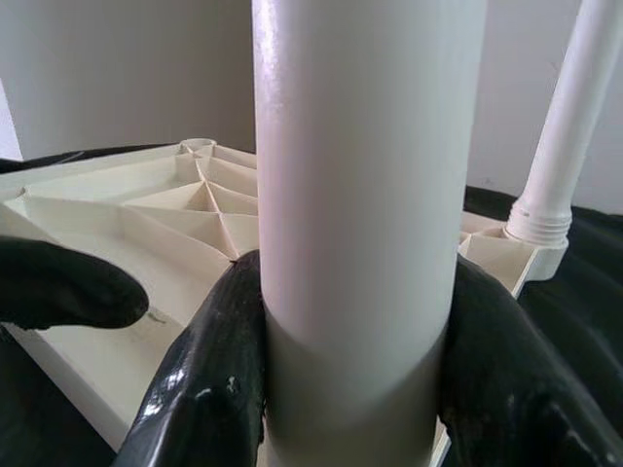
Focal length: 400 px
1. Which sits closer to the camera, the spot at (417, 450) or the spot at (11, 304), in this frame?
The spot at (417, 450).
2. depth from camera for the spot at (257, 419)
About 6.2 centimeters.
3. Depth to the spot at (449, 338), please.
About 6.8 centimeters.
4. How far is the spot at (391, 441) from where the picture was taken?
About 6.8 centimeters.
